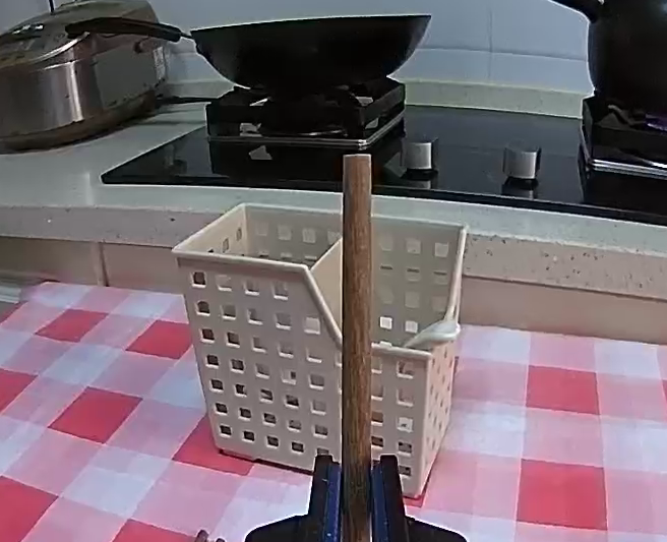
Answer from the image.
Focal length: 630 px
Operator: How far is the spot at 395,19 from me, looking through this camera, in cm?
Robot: 66.9cm
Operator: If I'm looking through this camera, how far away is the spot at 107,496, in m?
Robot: 0.362m
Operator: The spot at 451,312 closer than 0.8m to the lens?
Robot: Yes
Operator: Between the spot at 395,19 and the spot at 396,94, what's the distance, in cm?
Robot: 16.7cm
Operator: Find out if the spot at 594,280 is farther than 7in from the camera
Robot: Yes
